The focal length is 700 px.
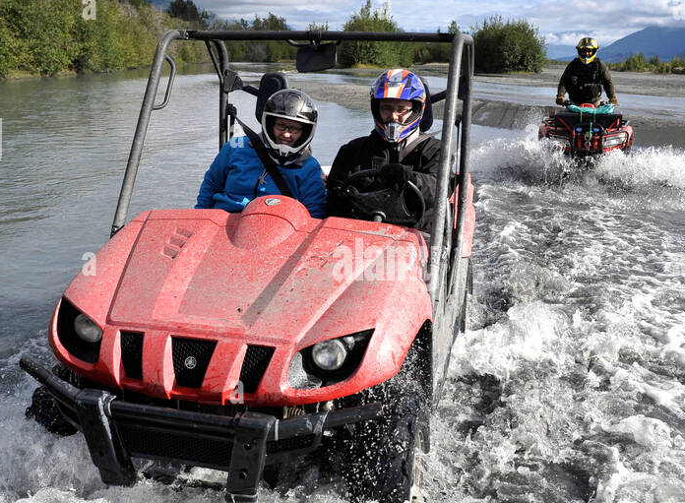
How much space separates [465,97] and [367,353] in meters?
2.11

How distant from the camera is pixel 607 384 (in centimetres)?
442

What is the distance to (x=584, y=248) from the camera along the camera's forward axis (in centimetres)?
790

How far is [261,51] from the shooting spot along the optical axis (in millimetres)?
6924

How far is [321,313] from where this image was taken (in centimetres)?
268

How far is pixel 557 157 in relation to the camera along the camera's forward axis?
1183 cm

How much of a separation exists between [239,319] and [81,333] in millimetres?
649

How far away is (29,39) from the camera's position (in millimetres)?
47749

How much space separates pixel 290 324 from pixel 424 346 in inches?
28.7

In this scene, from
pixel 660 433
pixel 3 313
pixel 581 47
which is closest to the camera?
pixel 660 433

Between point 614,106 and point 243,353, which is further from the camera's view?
point 614,106

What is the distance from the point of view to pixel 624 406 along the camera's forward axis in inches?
162

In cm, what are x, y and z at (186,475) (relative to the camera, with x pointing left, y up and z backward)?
(63, -91, -281)

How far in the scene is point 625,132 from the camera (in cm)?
1158

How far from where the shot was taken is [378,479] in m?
2.79

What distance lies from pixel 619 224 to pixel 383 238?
269 inches

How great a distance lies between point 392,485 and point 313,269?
3.12ft

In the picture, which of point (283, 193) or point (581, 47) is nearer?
point (283, 193)

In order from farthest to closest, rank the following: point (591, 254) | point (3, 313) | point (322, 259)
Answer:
point (591, 254) > point (3, 313) > point (322, 259)

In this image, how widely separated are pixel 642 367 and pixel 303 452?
10.1 ft

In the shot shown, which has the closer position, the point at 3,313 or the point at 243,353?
the point at 243,353

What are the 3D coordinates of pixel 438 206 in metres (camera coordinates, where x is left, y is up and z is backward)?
(-0.46, 0.21, -3.31)

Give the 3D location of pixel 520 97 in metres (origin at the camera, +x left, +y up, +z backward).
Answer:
(-6.94, 5.93, -27.33)
